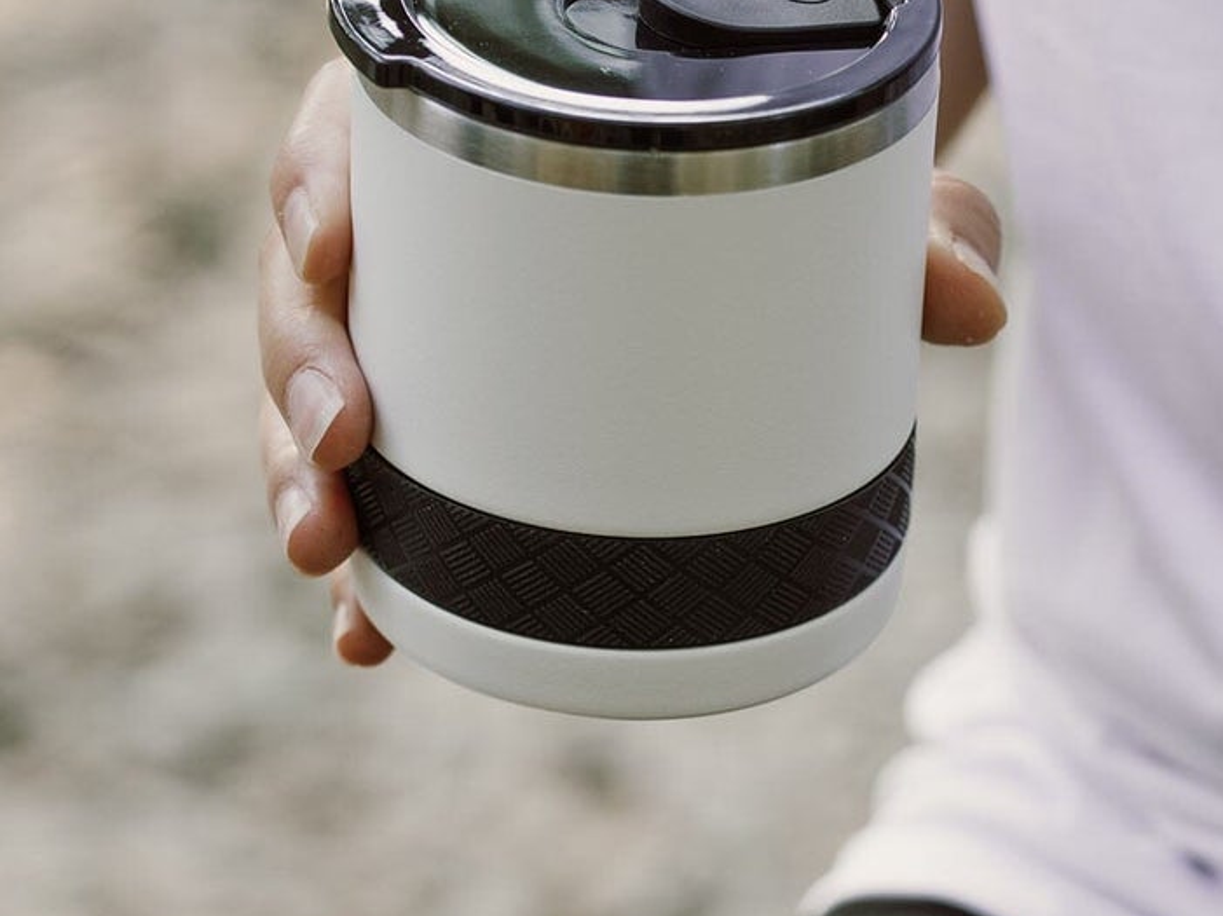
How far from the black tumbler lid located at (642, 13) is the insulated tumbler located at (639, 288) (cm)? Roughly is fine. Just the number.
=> 4
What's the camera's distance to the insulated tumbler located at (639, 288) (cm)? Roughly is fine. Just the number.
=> 61
